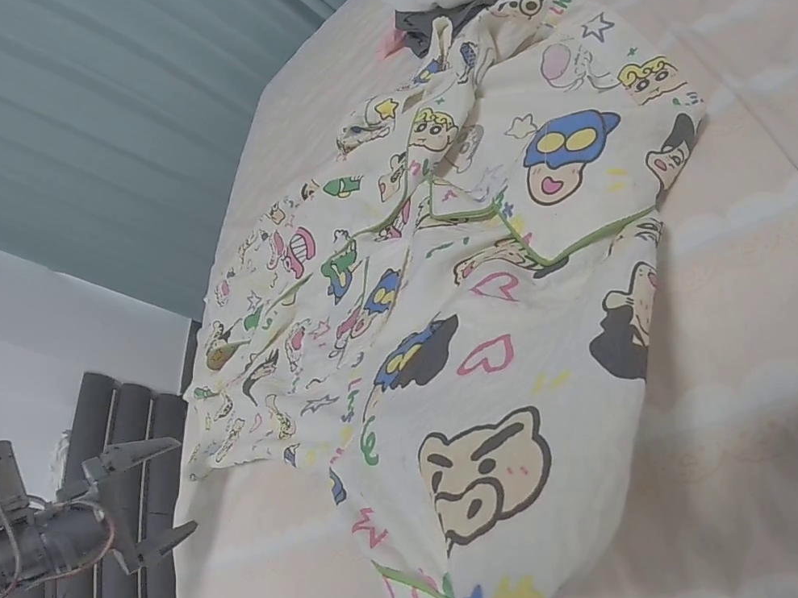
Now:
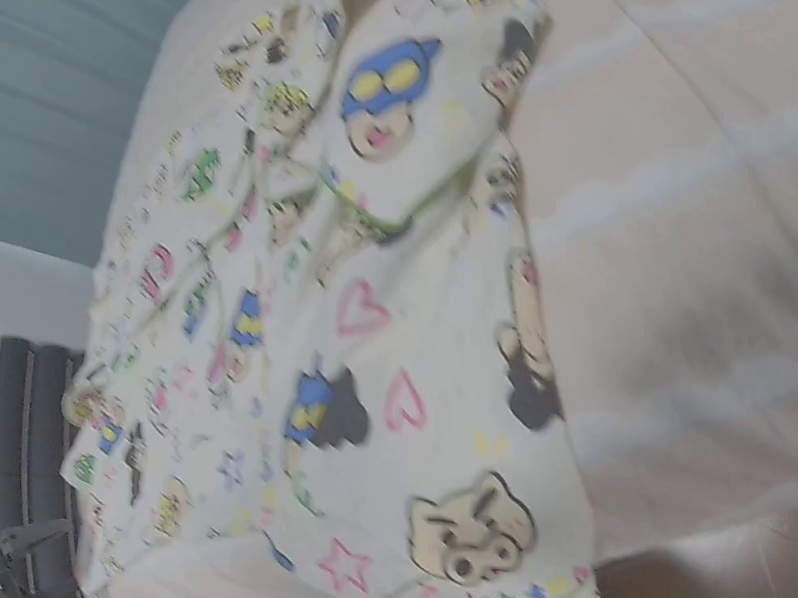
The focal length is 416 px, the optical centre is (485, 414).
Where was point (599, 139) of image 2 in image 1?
[786, 311]
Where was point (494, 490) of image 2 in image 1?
moved
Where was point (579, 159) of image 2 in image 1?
[769, 331]
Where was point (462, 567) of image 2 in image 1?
moved
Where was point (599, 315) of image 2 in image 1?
[788, 490]
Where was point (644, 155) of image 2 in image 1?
out of view
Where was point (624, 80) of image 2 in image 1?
out of view
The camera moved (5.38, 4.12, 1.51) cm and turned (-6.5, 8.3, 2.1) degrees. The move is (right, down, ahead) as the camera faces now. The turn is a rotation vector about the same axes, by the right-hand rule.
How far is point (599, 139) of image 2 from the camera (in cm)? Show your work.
Match in image 1: (786, 311)
Lens distortion: too large to triangulate
Estimated depth ~ 13.5 cm
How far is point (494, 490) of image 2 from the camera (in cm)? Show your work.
Match in image 1: it moved, so can't triangulate
Estimated depth ~ 14.9 cm
